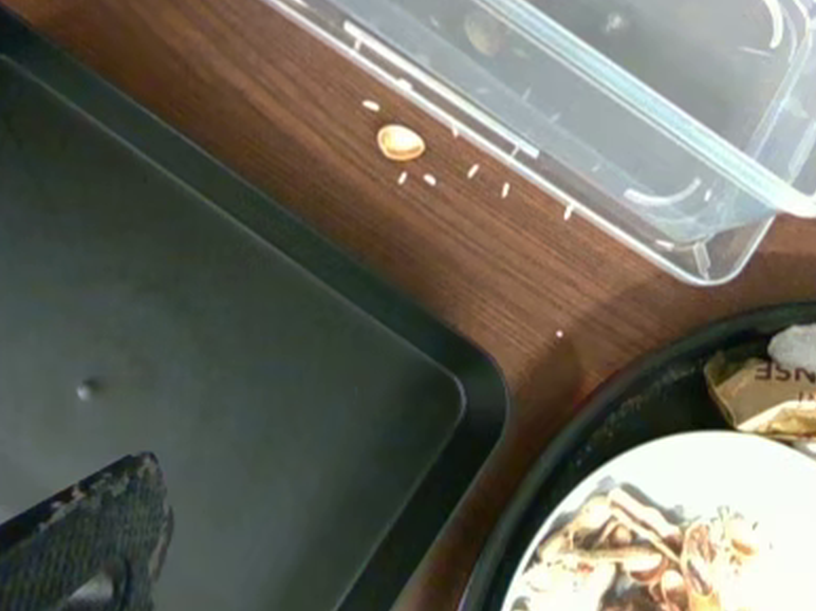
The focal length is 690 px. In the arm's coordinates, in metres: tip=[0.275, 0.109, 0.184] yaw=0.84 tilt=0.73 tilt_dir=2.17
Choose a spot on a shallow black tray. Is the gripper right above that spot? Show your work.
Shallow black tray: pixel (146, 286)
Spot straight below the gripper: (403, 439)
Error right in the image ≈ -0.104 m
Error up in the image ≈ 0.058 m
Image right, in the arm's axes = (cos(yaw), sin(yaw)) = (cos(0.84), sin(0.84)) = (0.667, 0.745)
Image up, in the arm's axes = (-sin(yaw), cos(yaw)) = (-0.745, 0.667)
Move = error right × image right + error up × image up = -0.104 × (0.667, 0.745) + 0.058 × (-0.745, 0.667) = (-0.113, -0.039) m
New position = tip + move = (0.275, 0.109) + (-0.113, -0.039) = (0.162, 0.070) m
Distance to move = √((-0.113)² + (-0.039)²) = 0.120 m
Lined up (within 0.02 m)? 0.120 ≥ 0.02, so no
